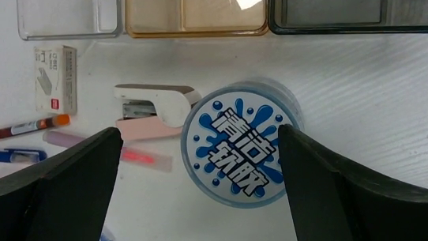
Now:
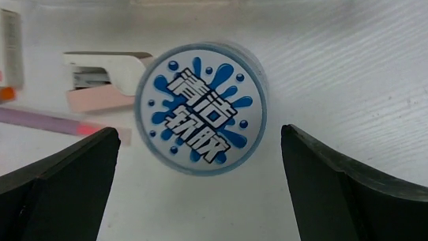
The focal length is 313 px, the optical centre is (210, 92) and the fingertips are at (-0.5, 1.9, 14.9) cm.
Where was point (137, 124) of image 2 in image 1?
[183, 156]
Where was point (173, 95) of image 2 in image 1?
[216, 131]
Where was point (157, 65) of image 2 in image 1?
[203, 104]
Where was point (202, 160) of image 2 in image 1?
[242, 192]
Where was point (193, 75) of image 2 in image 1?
[235, 114]
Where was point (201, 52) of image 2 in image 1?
[243, 94]
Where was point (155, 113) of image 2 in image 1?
[199, 147]
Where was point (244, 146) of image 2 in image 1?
[281, 182]
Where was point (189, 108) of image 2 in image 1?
[230, 144]
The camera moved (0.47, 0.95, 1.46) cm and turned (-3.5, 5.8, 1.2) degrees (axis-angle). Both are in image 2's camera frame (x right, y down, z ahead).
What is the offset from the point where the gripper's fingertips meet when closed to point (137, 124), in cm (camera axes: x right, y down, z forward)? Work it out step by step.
In image 1: (183, 156)
Lens distortion: small
Corrected for the turn = (183, 156) rotated by (3.5, -5.8, -1.2) degrees = (152, 138)
Parallax in x = 152 - 137 = 15 px
Pixels from centre = 152 - 210 = -58 px
Depth = (focal length * move right - pixels from centre * move ahead) / parallax = (313 * 0.47 - (-58) * 1.46) / 15 = (147.11 - (-84.68)) / 15 = 231.79 / 15 = 15.5 cm
Right of the camera = (x - centre x) * depth / focal length = (137 - 210) * 15.5 / 313 = -3.6 cm
Down from the camera = (y - centre y) * depth / focal length = (124 - 92) * 15.5 / 313 = 1.6 cm
Offset = (right, down, depth) - fingertips = (-3.6, 1.6, 15.5) - (-0.5, 1.9, 14.9) = (-3.1, -0.3, 0.6) cm
If I closed now, would that point be between the fingertips? maybe
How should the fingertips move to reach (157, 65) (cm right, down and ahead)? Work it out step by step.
In image 1: (203, 104)
Lens distortion: small
Corrected for the turn = (203, 104) rotated by (3.5, -5.8, -1.2) degrees = (171, 85)
Parallax in y = 85 - 65 = 20 px
Pixels from centre = 85 - 92 = -7 px
Depth = (focal length * move down - pixels from centre * move ahead) / parallax = (313 * 0.95 - (-7) * 1.46) / 20 = (297.35 - (-10.22)) / 20 = 307.57 / 20 = 15.4 cm
Right of the camera = (x - centre x) * depth / focal length = (157 - 210) * 15.4 / 313 = -2.6 cm
Down from the camera = (y - centre y) * depth / focal length = (65 - 92) * 15.4 / 313 = -1.3 cm
Offset = (right, down, depth) - fingertips = (-2.6, -1.3, 15.4) - (-0.5, 1.9, 14.9) = (-2.1, -3.2, 0.5) cm
If I closed now, would that point be between the fingertips? no
